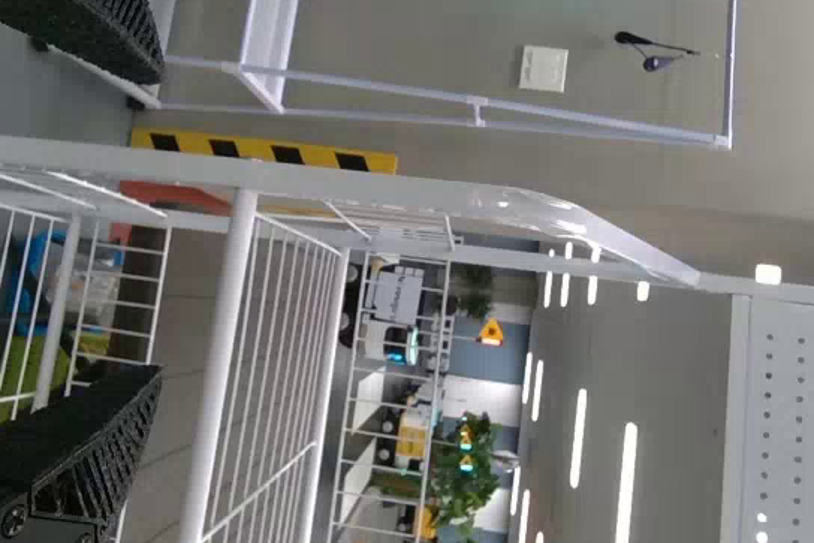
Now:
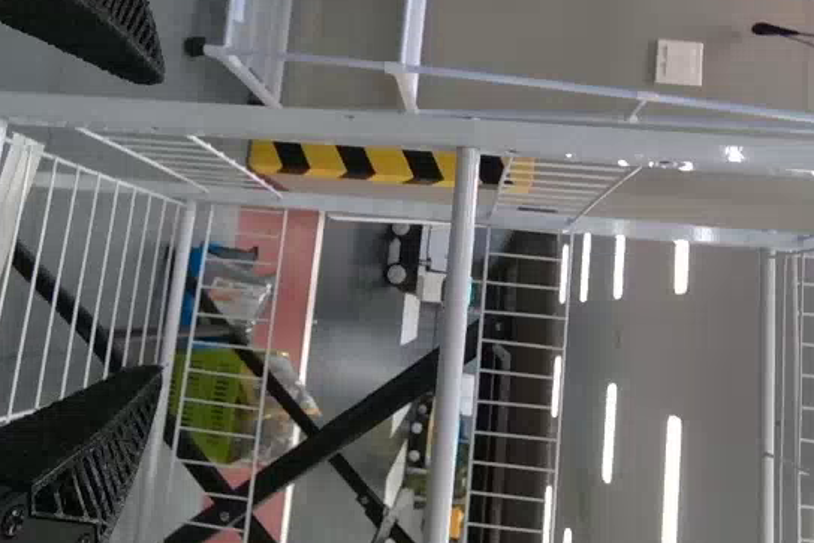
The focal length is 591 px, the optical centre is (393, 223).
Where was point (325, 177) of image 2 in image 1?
hidden
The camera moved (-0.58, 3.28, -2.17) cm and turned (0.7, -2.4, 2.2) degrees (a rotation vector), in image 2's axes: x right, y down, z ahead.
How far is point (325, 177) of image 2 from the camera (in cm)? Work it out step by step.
In image 1: hidden, so can't triangulate
Estimated depth ≈ 172.0 cm
